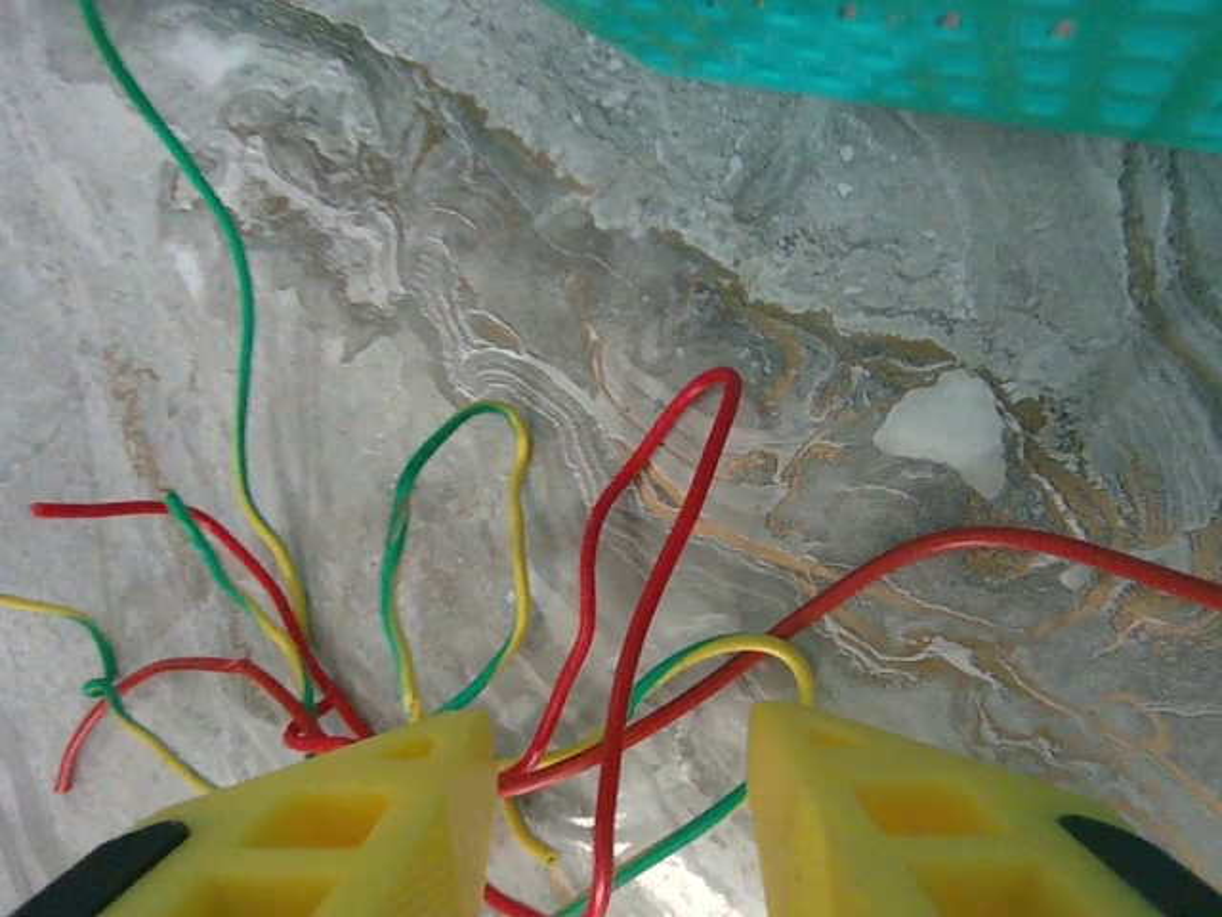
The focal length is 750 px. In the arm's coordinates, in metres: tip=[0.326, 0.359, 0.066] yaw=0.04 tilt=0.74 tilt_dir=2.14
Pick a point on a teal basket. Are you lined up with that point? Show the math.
Teal basket: at (1121, 67)
Where the gripper would land if it went straight down: (724, 696)
Gap right in the picture ~ 0.063 m
Gap up in the picture ~ 0.078 m
Picture right, in the arm's axes = (cos(yaw), sin(yaw)) = (cos(0.04), sin(0.04)) = (0.999, 0.040)
Picture up, in the arm's axes = (-sin(yaw), cos(yaw)) = (-0.040, 0.999)
Move = gap right * picture right + gap up * picture up = 0.063 * (0.999, 0.040) + 0.078 * (-0.040, 0.999) = (0.060, 0.080) m
New position = tip + move = (0.326, 0.359) + (0.060, 0.080) = (0.386, 0.439) m
Distance to move = sqrt(0.060**2 + 0.080**2) = 0.100 m
Lined up (within 0.02 m)? 0.100 >= 0.02, so no
